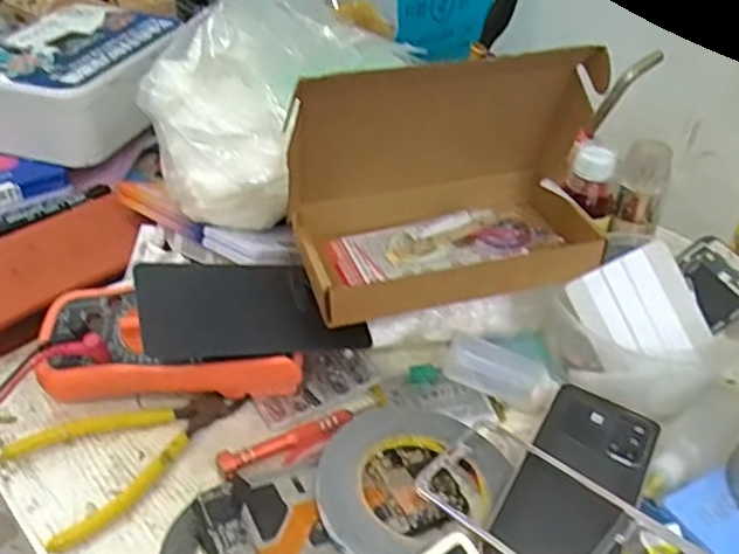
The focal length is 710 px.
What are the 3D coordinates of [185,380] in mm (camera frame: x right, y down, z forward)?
(-125, 70, 484)

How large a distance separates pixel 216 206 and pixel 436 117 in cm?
18.2

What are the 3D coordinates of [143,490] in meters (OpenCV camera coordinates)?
(-0.141, 0.133, 0.444)

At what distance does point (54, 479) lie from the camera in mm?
457

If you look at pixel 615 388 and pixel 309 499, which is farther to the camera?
pixel 615 388

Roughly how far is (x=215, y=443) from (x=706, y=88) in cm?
63.8

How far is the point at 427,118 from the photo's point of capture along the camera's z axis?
496mm

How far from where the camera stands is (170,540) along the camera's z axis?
0.420 m

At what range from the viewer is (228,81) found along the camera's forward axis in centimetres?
56.0

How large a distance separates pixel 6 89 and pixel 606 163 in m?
0.548

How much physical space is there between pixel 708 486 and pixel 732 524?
0.089 feet

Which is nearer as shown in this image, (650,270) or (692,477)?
(692,477)

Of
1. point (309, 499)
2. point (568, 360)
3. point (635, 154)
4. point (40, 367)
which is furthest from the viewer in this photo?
point (635, 154)

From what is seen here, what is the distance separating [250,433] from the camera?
494 millimetres

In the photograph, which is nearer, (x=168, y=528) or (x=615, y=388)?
(x=168, y=528)

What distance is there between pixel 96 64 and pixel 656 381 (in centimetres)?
58.2

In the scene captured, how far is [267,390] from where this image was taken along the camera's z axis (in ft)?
1.650

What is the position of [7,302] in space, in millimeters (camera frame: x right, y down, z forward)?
(-274, 19, 541)

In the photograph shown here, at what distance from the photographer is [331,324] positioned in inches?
18.38

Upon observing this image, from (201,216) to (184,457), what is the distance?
189 mm

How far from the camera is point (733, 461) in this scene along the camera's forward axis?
17.83 inches

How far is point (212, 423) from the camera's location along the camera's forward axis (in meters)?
0.492

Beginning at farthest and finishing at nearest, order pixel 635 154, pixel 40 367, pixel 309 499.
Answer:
pixel 635 154, pixel 40 367, pixel 309 499
